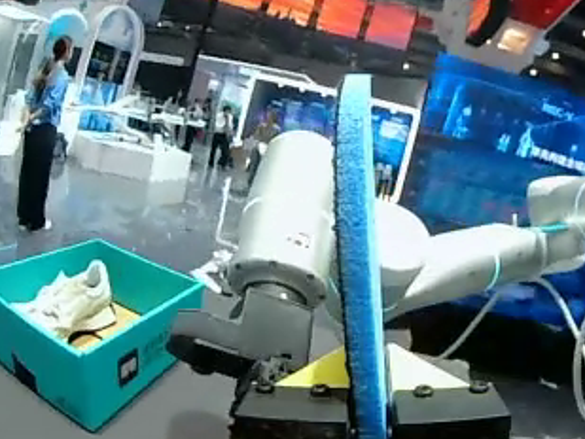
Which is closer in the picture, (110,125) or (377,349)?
(377,349)

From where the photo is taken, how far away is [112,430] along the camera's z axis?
1.672 feet

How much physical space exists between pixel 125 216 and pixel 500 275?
13.166 ft

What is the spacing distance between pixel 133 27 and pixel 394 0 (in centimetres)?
436.5

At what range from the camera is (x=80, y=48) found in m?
4.877

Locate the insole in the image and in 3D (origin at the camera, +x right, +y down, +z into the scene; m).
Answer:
(356, 373), at (0.013, 0.034, 0.083)

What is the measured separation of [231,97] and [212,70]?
607mm

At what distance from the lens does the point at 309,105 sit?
21.348 ft

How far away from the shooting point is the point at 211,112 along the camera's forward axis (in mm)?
6653

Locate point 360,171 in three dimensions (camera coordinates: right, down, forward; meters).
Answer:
(0.014, -0.010, 0.080)

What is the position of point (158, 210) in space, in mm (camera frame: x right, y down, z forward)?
(-1545, -82, 4402)

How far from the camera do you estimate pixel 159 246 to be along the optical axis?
3.461 metres

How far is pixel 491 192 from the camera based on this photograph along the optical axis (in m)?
1.979

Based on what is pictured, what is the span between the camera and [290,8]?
6.329 m

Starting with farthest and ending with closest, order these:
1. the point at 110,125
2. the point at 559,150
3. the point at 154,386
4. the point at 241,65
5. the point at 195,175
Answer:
1. the point at 241,65
2. the point at 195,175
3. the point at 110,125
4. the point at 559,150
5. the point at 154,386

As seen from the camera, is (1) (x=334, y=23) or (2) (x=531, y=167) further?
(1) (x=334, y=23)

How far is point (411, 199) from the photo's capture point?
2126 mm

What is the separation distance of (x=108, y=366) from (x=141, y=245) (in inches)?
119.37
